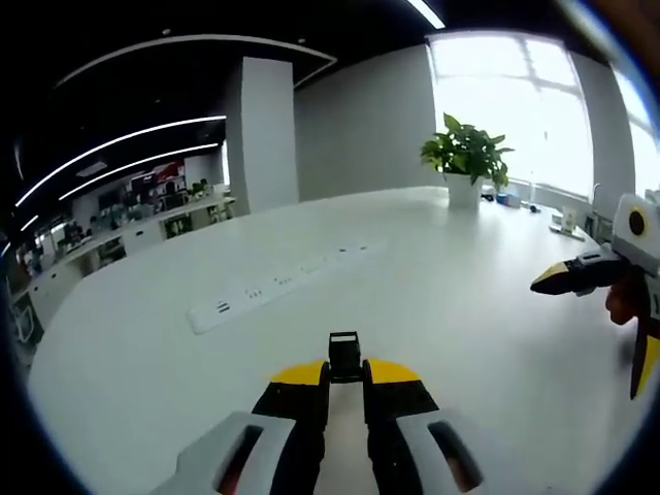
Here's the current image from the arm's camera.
(1) Where along the depth axis is the power strip at x=278, y=286, counting from the camera in meters? Round it. Number only.
Solution: 0.26
(2) Point to a white tabletop.
Solution: x=433, y=289
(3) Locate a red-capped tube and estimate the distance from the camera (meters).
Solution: not in frame
(4) Looking at this photo, what's the depth of point x=365, y=437 in meters? Round it. Number only.
Solution: 0.09
